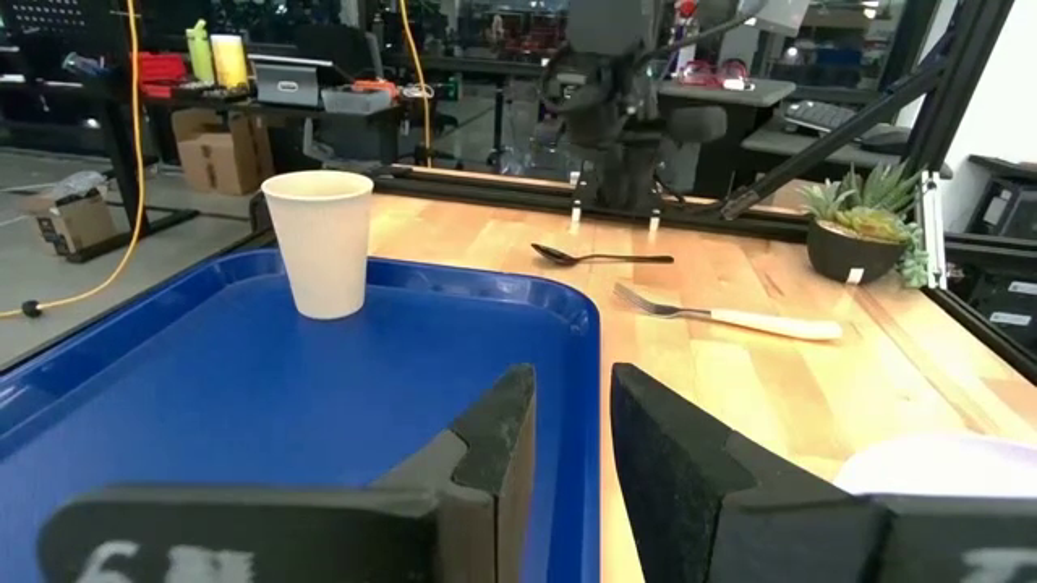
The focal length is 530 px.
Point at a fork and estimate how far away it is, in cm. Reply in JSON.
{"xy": [786, 326], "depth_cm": 50.2}
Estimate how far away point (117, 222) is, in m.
2.735
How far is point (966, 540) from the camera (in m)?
0.035
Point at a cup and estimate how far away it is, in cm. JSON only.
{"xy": [341, 219], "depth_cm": 41.2}
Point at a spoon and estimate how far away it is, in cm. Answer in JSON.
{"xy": [559, 258], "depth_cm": 60.4}
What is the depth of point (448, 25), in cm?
314.3
